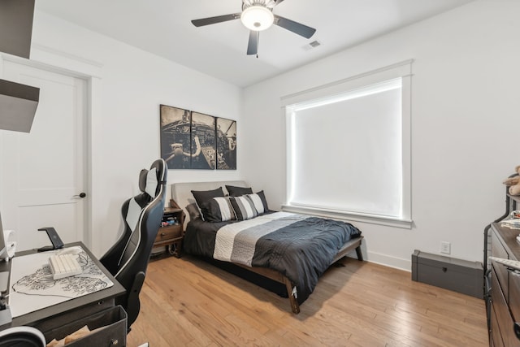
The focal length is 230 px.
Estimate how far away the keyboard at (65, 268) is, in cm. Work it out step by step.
Edges: (50, 269), (78, 262)
Actual size ~ 13.2 cm
Size in pixels = sqrt((78 - 50)**2 + (269 - 262)**2) = 29 px
Depth = focal length * actual size / size in pixels = 230 * 13.2 / 29 = 104.7 cm
